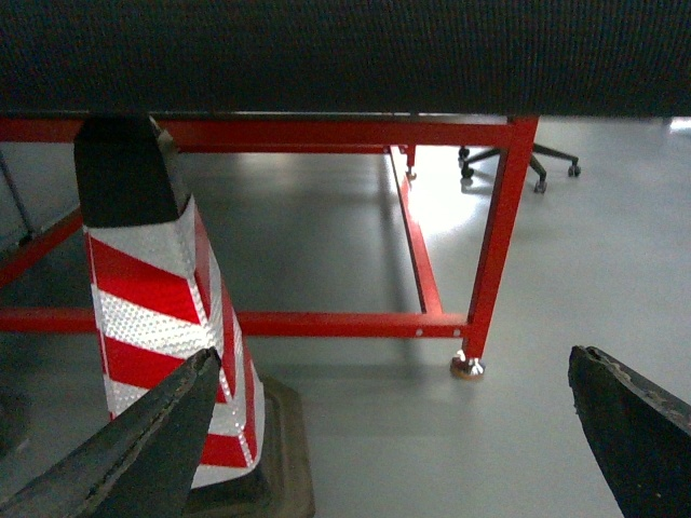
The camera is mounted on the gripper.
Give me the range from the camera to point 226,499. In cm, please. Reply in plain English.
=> The range from the camera to point 226,499 is 66.6 centimetres.
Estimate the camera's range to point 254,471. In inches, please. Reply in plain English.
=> Along the camera's viewing axis, point 254,471 is 26.1 inches out.
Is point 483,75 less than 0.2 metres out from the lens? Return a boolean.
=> true
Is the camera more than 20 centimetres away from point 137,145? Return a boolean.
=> true
